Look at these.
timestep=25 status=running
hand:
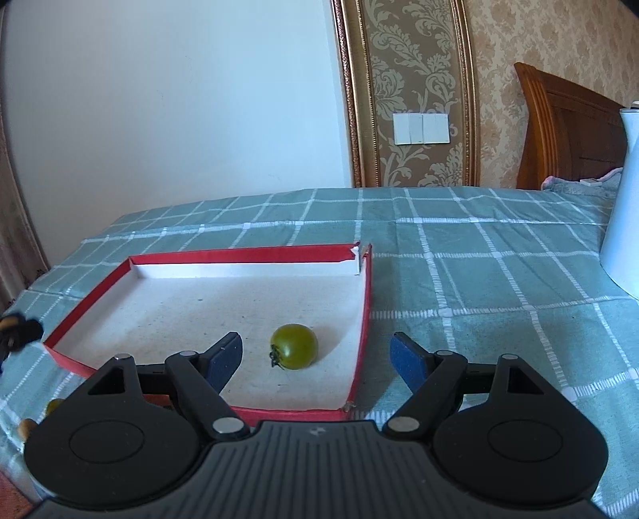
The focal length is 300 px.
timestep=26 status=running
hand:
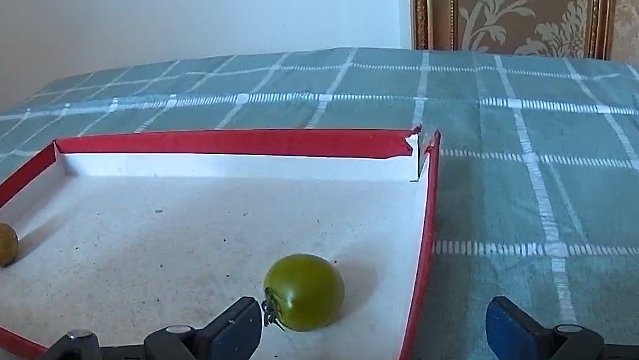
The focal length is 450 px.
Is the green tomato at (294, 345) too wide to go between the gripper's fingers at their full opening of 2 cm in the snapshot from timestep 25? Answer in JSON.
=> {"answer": true}
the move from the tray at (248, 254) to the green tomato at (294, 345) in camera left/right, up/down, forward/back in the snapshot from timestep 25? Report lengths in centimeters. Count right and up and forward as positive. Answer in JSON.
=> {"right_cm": 6, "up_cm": -7, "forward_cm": -13}
